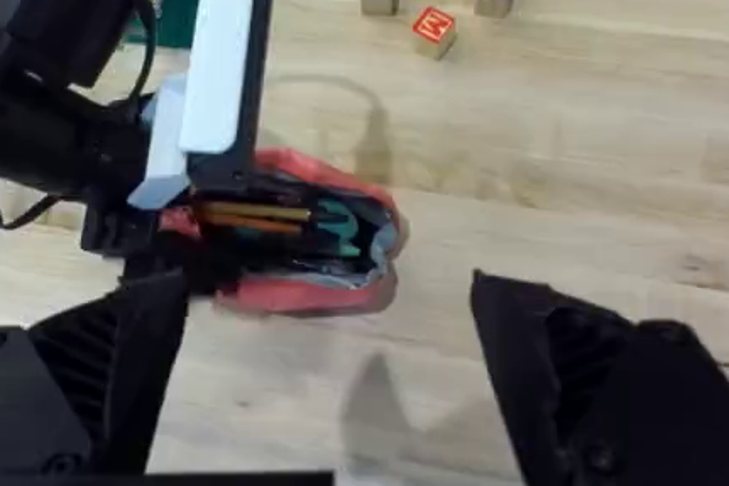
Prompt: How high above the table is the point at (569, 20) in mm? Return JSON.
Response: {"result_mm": 0}

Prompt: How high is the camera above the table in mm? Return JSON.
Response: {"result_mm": 525}

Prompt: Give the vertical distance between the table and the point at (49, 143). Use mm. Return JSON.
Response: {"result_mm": 257}

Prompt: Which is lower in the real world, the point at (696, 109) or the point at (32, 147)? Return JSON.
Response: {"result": "point at (696, 109)"}

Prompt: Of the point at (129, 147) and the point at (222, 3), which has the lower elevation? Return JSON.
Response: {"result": "point at (129, 147)"}

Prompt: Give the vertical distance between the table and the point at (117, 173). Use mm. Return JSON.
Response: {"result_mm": 221}

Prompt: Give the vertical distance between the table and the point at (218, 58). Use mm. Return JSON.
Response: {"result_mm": 297}

